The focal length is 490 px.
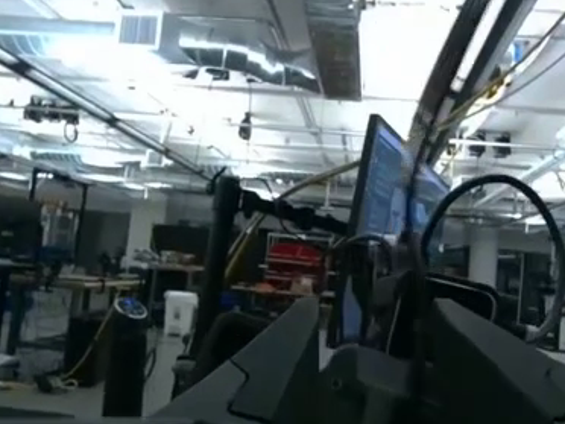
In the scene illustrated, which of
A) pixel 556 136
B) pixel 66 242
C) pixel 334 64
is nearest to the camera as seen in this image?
pixel 334 64

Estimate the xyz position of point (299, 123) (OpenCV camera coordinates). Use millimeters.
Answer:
(200, -940, 5328)

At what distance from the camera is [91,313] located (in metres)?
4.453

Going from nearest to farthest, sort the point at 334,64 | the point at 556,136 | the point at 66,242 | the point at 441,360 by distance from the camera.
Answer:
1. the point at 441,360
2. the point at 334,64
3. the point at 556,136
4. the point at 66,242

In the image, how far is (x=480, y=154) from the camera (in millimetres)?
5125

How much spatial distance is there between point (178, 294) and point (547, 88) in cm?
429.7

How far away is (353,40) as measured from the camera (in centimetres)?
325.6

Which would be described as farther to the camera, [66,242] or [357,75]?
[66,242]

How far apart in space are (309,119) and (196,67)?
1.577 meters

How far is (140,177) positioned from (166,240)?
0.808m

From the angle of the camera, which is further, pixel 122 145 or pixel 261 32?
pixel 122 145

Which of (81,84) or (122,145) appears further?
(122,145)

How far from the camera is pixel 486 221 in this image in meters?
5.099

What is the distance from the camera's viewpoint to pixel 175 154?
5.726 metres

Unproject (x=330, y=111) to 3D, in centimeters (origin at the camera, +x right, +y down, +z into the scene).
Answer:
(50.3, -102.8, 508.8)

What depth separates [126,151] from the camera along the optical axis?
18.858ft

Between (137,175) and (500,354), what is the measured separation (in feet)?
19.516

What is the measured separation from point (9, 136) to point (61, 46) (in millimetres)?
2083

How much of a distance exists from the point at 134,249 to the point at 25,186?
1334 mm

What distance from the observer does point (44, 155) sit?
573.9 cm

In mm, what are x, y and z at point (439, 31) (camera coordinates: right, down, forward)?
(1080, -1239, 3322)

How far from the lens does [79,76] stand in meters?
4.682

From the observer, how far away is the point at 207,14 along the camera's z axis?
3.824 metres
